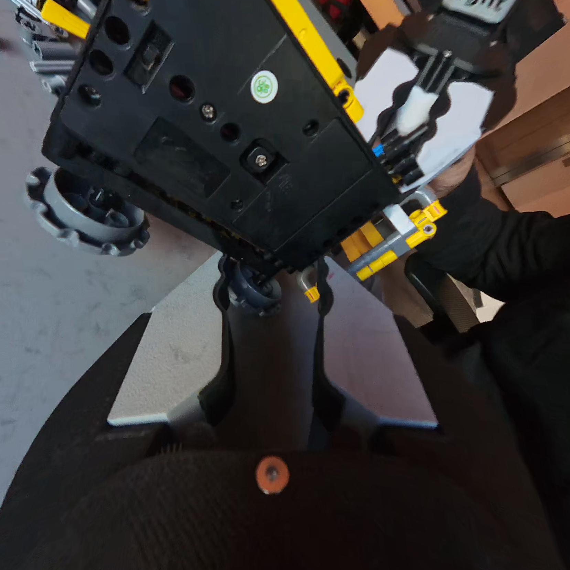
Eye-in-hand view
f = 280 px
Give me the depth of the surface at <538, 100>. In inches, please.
Close to 161.1 inches.
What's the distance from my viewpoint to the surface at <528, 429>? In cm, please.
Estimated at 22.7 centimeters.
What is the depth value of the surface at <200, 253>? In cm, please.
15.6 centimeters from the camera.
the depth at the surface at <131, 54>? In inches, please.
2.5 inches or so.
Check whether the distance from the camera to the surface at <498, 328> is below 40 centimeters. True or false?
true
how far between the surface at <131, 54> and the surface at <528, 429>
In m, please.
Approximately 0.326 meters.
